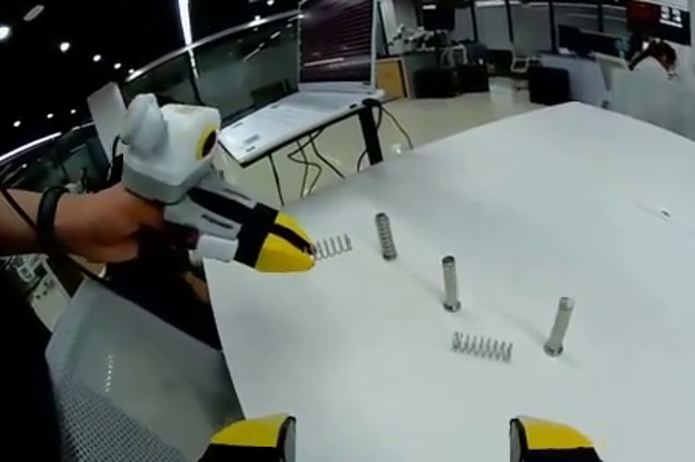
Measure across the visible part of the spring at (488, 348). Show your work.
Physical size ~ 5.3 cm
Opposite edges: (451, 340), (510, 353)
Size in the image = sqrt((510 - 451)**2 + (353 - 340)**2) = 60 px
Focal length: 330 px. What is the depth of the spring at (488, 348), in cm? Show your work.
Distance from the camera = focal length * physical size / size in the image = 330 * 5.3 / 60 = 29.1 cm
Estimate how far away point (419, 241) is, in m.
0.402
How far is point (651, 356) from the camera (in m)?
0.220
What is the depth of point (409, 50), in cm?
449.0
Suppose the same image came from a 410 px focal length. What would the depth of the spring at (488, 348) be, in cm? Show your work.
Distance from the camera = focal length * physical size / size in the image = 410 * 5.3 / 60 = 36.2 cm
